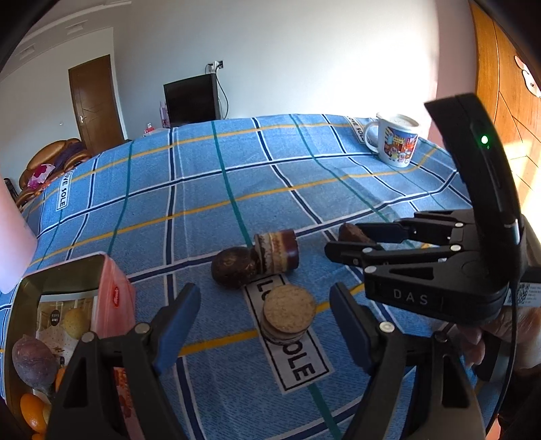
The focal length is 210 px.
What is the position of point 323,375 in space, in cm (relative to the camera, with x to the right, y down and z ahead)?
(3.8, 9.3, 10.6)

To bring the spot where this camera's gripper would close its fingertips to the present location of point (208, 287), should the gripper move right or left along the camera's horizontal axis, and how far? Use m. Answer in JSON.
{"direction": "left", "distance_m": 0.045}

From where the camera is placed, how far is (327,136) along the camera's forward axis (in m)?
0.361

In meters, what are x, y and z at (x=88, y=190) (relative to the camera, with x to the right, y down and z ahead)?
(-0.300, -0.070, 0.253)

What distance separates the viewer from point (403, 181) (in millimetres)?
294

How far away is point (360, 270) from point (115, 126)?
4.553m

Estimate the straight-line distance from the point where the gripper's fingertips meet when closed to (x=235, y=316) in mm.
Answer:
35

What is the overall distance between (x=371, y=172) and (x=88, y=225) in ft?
1.499

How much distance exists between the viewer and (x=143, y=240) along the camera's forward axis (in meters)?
0.198

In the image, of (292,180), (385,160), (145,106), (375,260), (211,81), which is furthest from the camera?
(145,106)

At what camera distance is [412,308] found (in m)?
0.077

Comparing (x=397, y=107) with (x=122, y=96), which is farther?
(x=122, y=96)

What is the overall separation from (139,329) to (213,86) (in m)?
1.574

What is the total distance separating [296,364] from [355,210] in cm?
18.2

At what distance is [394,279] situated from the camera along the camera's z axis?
0.085m

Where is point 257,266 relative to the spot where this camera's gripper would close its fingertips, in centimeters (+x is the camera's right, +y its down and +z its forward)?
(-0.5, -0.9, 2.2)

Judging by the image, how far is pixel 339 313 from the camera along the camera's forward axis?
0.310ft

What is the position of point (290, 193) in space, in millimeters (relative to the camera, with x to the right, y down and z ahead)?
(33, -48, 257)

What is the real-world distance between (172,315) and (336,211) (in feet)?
0.668

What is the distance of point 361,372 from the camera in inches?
4.09

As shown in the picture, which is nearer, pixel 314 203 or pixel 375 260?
pixel 375 260

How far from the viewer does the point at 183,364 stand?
0.110 meters

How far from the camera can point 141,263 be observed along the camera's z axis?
175 millimetres

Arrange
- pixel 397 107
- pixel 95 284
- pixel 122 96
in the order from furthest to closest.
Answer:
pixel 122 96 > pixel 397 107 > pixel 95 284

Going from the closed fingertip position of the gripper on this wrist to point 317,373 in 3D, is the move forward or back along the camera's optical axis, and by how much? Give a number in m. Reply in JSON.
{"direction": "back", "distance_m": 0.023}

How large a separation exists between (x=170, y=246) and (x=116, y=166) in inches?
8.66

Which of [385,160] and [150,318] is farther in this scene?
[385,160]
